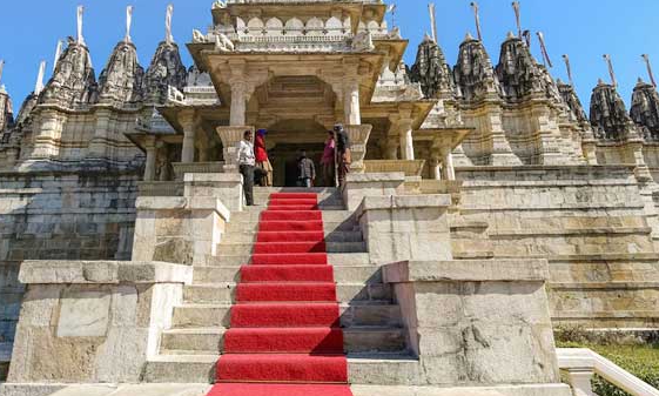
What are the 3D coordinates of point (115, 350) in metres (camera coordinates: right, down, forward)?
(-2.21, 1.56, 4.28)

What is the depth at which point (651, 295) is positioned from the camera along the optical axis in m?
16.7

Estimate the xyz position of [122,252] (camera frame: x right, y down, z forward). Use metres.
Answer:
(-7.64, 1.96, 15.04)

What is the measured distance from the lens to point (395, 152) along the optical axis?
1818cm

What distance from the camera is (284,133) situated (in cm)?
1836

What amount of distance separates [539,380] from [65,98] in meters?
29.0

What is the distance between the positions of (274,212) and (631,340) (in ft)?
47.3

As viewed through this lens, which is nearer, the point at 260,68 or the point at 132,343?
the point at 132,343

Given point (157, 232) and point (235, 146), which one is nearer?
point (157, 232)

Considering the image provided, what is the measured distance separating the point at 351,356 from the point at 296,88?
44.6 feet

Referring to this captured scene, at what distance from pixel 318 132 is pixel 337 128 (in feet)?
24.1

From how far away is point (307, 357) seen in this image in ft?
14.6

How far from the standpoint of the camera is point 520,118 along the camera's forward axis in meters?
25.7

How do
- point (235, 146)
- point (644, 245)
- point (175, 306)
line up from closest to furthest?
1. point (175, 306)
2. point (235, 146)
3. point (644, 245)

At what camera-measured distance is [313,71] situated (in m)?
13.4

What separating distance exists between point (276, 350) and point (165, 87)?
1012 inches

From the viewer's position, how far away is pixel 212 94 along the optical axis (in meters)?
16.2

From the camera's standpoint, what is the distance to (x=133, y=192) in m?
17.1

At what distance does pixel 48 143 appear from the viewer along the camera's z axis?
2358 cm

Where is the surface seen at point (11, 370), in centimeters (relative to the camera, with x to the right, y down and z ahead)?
(-319, 171, 410)

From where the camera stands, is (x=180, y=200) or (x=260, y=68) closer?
(x=180, y=200)

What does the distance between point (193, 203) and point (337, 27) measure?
41.5 feet

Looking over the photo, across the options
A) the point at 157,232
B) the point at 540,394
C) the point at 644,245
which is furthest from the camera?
the point at 644,245
